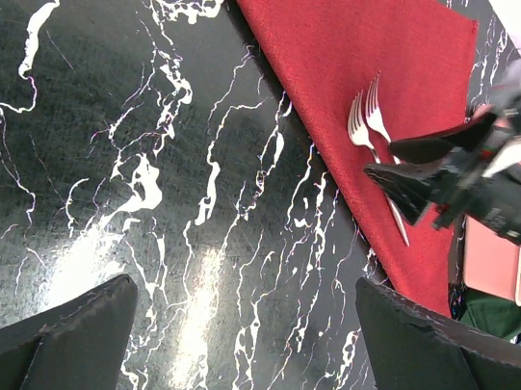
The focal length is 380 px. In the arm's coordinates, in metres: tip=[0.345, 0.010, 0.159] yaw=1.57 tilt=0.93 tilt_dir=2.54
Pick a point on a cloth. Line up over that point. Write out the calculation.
Cloth: at (326, 48)
Spot straight below the gripper: (121, 236)
Error right in the picture ≈ 0.194 m
Error up in the picture ≈ 0.165 m
Picture right, in the arm's axes = (cos(yaw), sin(yaw)) = (cos(1.57), sin(1.57)) = (0.001, 1.000)
Picture up, in the arm's axes = (-sin(yaw), cos(yaw)) = (-1.000, 0.001)
Move = error right * picture right + error up * picture up = 0.194 * (0.001, 1.000) + 0.165 * (-1.000, 0.001) = (-0.165, 0.194) m
Target = tip + move = (0.345, 0.010) + (-0.165, 0.194) = (0.180, 0.204) m
Distance to move = sqrt((-0.165)^2 + 0.194^2) = 0.255 m
Lined up before moving (within 0.02 m)? 0.255 >= 0.02, so no
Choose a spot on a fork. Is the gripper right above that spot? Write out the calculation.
Fork: at (357, 129)
Spot straight below the gripper: (121, 236)
Error right in the picture ≈ 0.247 m
Error up in the picture ≈ 0.096 m
Picture right, in the arm's axes = (cos(yaw), sin(yaw)) = (cos(1.57), sin(1.57)) = (0.001, 1.000)
Picture up, in the arm's axes = (-sin(yaw), cos(yaw)) = (-1.000, 0.001)
Move = error right * picture right + error up * picture up = 0.247 * (0.001, 1.000) + 0.096 * (-1.000, 0.001) = (-0.096, 0.247) m
Target = tip + move = (0.345, 0.010) + (-0.096, 0.247) = (0.249, 0.257) m
Distance to move = sqrt((-0.096)^2 + 0.247^2) = 0.265 m
Lined up (within 0.02 m)? 0.265 >= 0.02, so no
